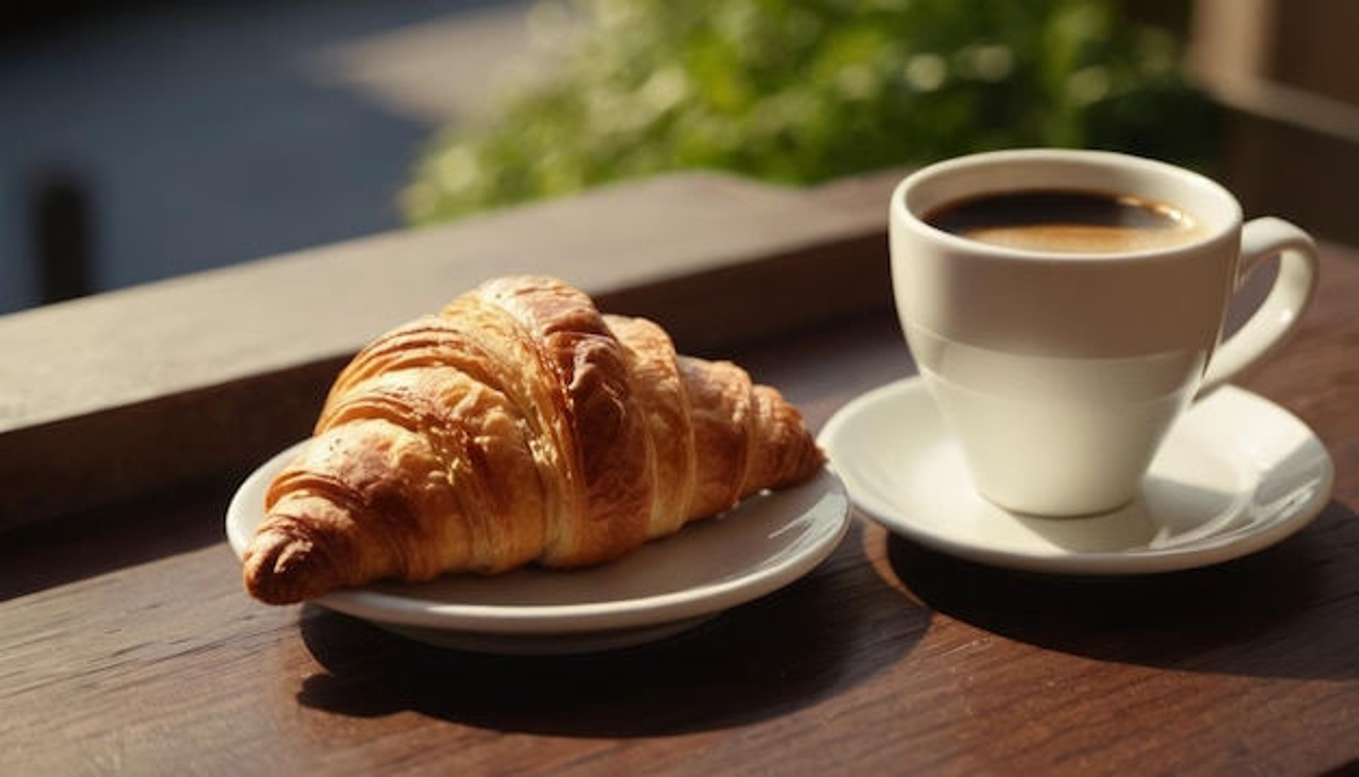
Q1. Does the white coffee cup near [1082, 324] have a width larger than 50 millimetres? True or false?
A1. true

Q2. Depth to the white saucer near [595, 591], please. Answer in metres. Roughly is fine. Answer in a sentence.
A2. The white saucer near [595, 591] appears at a camera distance of 0.65 metres.

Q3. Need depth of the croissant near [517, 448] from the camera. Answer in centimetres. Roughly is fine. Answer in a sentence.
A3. The z-distance from the camera to the croissant near [517, 448] is 64 centimetres.

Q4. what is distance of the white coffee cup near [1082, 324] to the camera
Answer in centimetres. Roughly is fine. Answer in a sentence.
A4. The distance between the lens and the white coffee cup near [1082, 324] is 66 centimetres.

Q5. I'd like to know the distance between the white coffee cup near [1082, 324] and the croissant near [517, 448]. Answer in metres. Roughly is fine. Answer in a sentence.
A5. The straight-line distance between the white coffee cup near [1082, 324] and the croissant near [517, 448] is 0.14 metres.

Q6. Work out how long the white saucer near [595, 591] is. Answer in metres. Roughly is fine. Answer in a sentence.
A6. A ruler laid along the white saucer near [595, 591] would read about 0.14 metres.

